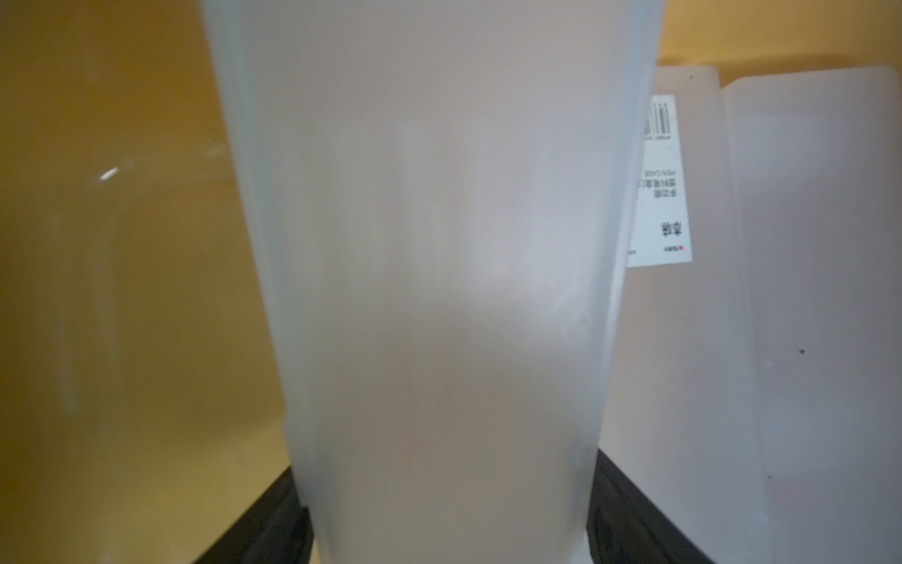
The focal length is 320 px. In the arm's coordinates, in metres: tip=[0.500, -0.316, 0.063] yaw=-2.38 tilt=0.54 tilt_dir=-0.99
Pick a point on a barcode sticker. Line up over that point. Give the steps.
Barcode sticker: pixel (659, 243)
Going straight down, the gripper lands at: (449, 454)
Error right in the picture ~ 0.069 m
Error up in the picture ~ 0.062 m
Picture right, in the arm's axes = (cos(yaw), sin(yaw)) = (cos(-2.38), sin(-2.38)) = (-0.724, -0.690)
Picture up, in the arm's axes = (-sin(yaw), cos(yaw)) = (0.690, -0.724)
Move = error right * picture right + error up * picture up = 0.069 * (-0.724, -0.690) + 0.062 * (0.690, -0.724) = (-0.007, -0.092) m
Target = tip + move = (0.500, -0.316) + (-0.007, -0.092) = (0.493, -0.408) m
Distance to move = sqrt((-0.007)**2 + (-0.092)**2) = 0.092 m
Lined up already (within 0.02 m)? 0.092 >= 0.02, so no
